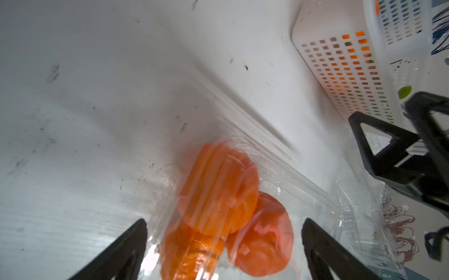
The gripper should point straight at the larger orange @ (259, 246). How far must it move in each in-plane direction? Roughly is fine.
3 cm to the right and 5 cm down

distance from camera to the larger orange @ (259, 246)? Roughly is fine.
13 cm

